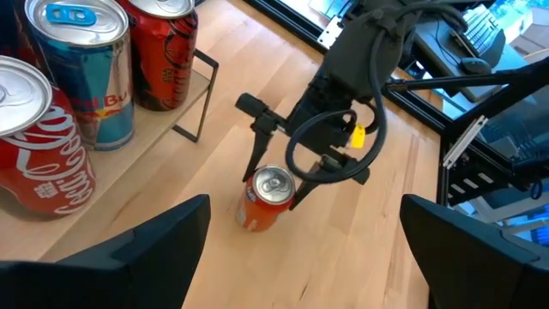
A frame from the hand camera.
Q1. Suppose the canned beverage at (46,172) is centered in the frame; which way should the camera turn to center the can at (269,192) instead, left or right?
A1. right

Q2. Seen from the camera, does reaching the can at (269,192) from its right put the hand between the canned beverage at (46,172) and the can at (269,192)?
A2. no

